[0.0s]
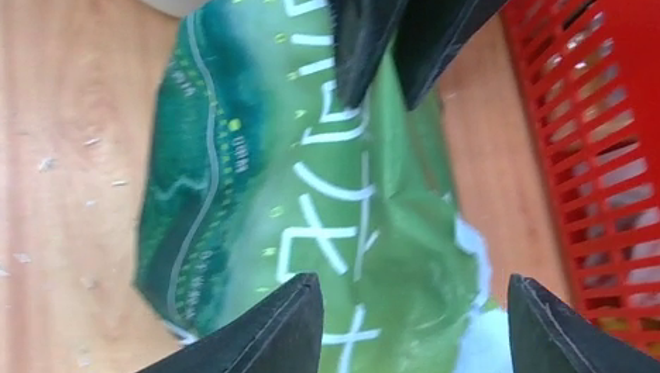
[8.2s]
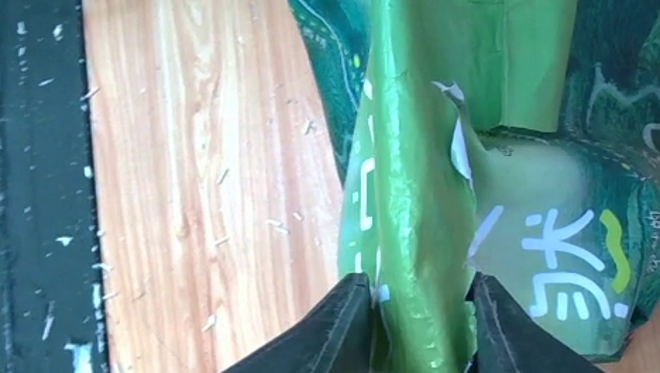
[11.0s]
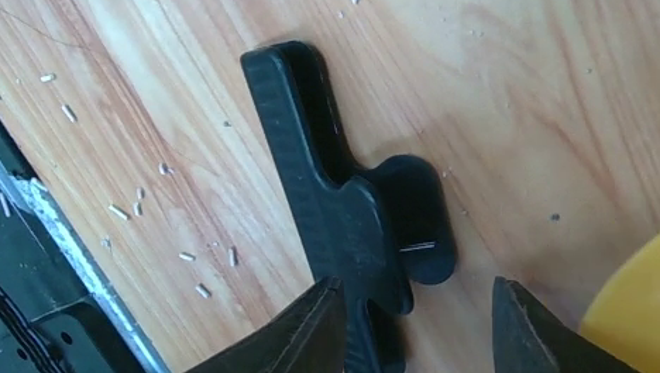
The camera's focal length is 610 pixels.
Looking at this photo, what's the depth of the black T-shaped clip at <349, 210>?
6.0 inches or so.
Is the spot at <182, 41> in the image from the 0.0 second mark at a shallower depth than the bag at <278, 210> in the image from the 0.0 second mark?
no
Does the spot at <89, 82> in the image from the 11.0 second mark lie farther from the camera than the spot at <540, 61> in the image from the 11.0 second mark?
yes
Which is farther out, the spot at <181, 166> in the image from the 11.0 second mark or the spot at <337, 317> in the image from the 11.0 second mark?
My answer is the spot at <181, 166> in the image from the 11.0 second mark.
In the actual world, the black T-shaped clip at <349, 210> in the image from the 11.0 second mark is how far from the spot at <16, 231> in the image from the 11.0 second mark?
I'd say 6.6 inches.
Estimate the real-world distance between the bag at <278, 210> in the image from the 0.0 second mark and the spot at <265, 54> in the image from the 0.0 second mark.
2.4 inches or so.
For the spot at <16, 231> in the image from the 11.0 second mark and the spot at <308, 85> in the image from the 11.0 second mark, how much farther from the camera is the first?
By about 4.1 inches.
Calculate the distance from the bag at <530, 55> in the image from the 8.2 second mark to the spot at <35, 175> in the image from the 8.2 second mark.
Estimated: 13.5 inches.
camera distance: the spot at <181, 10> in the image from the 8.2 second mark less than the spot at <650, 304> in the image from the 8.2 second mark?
no
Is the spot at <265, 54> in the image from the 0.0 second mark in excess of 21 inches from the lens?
no
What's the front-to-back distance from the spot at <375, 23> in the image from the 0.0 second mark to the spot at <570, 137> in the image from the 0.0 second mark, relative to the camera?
The gap is 8.1 inches.
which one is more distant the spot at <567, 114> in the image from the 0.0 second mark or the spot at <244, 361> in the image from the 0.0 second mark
The spot at <567, 114> in the image from the 0.0 second mark is deeper.
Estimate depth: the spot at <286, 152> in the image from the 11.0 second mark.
Approximately 6.3 inches.
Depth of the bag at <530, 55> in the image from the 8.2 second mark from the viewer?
Approximately 6.4 inches.
